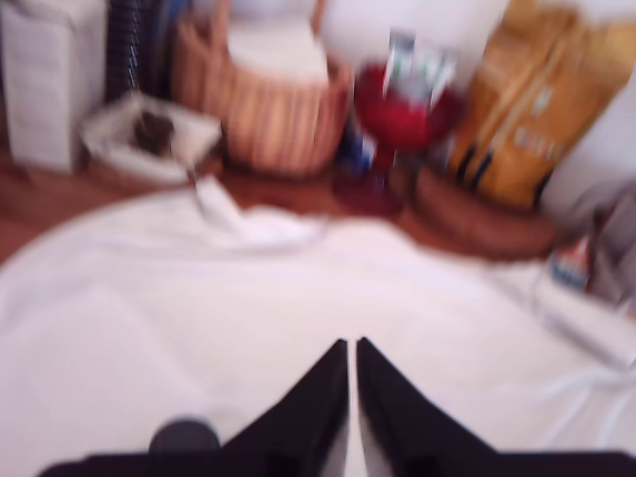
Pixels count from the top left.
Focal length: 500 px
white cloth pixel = (251,304)
